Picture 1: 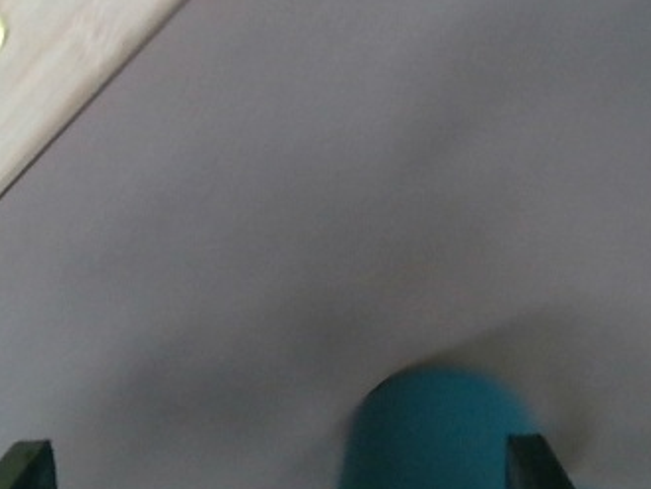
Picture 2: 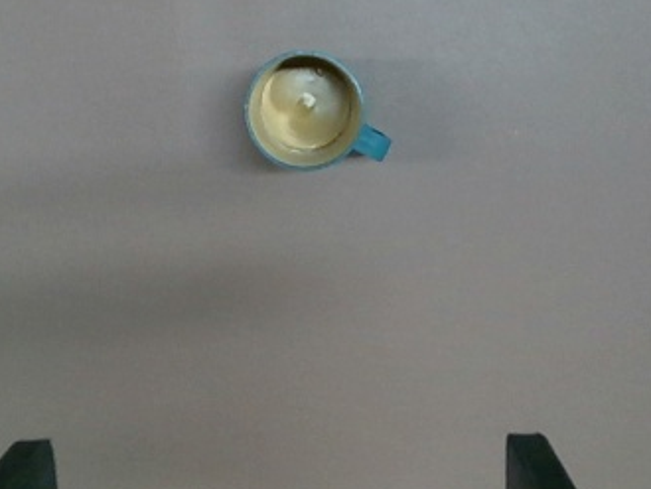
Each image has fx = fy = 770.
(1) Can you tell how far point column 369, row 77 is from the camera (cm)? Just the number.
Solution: 60.4
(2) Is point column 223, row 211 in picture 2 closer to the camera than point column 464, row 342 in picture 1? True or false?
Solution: False.
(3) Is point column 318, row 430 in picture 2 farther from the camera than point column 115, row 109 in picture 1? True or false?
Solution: True.
